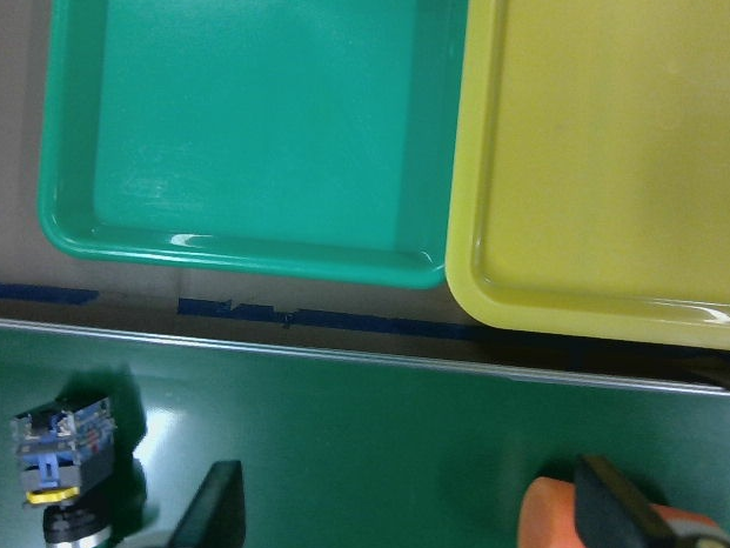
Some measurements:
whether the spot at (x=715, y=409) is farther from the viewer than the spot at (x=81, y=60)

no

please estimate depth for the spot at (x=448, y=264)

roughly 0.308 m

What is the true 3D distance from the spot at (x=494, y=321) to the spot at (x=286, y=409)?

roughly 0.124 m

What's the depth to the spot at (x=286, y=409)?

roughly 0.271 m

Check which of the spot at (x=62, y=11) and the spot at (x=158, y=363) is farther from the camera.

the spot at (x=62, y=11)

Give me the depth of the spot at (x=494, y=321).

roughly 0.308 m

